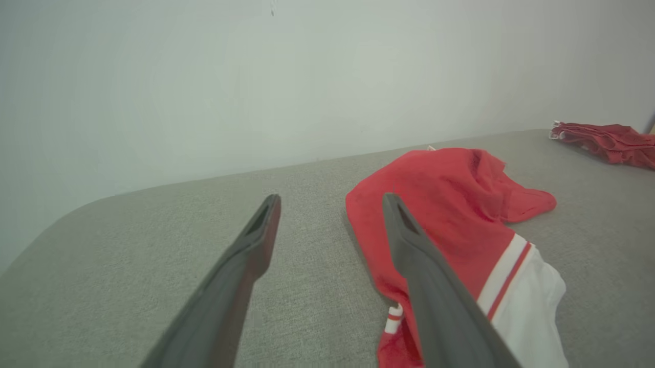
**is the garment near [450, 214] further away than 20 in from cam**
No.

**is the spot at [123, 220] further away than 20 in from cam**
No.

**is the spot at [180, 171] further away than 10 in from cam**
Yes.

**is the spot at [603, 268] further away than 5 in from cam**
Yes.

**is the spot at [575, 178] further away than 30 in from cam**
No.

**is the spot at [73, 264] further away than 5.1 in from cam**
Yes.

